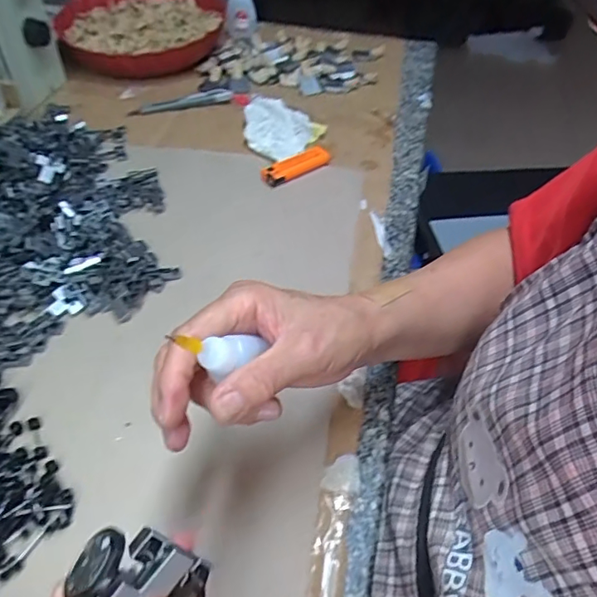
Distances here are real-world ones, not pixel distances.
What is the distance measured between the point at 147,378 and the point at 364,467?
0.576 feet

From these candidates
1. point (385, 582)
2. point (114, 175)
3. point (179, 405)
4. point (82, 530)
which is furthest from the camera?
point (114, 175)

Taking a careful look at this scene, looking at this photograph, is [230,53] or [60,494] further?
[230,53]

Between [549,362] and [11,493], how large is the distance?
1.057 feet

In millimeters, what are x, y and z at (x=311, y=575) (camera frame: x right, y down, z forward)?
(8, 165, 308)

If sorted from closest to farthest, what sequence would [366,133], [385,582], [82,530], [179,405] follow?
[179,405]
[82,530]
[385,582]
[366,133]

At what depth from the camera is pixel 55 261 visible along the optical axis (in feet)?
1.44

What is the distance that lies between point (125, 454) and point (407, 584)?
206mm

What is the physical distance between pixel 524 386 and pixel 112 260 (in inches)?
13.79

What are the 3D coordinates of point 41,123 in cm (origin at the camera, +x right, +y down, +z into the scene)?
(-29.0, -19.8, 58.2)

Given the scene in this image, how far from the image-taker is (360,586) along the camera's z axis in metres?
0.31

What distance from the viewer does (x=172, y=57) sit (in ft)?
2.24

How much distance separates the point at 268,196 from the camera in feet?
1.77

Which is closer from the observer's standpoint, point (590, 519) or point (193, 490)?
point (590, 519)

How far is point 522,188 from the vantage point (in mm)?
896

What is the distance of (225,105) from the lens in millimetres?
659

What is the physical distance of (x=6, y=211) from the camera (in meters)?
0.48

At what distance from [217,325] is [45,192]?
1.134ft

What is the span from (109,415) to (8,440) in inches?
2.53

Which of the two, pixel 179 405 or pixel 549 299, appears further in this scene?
pixel 549 299

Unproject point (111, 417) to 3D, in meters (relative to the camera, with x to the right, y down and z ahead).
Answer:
(-0.134, 0.085, 0.368)

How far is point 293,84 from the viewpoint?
0.71 m

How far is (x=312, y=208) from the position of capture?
557mm
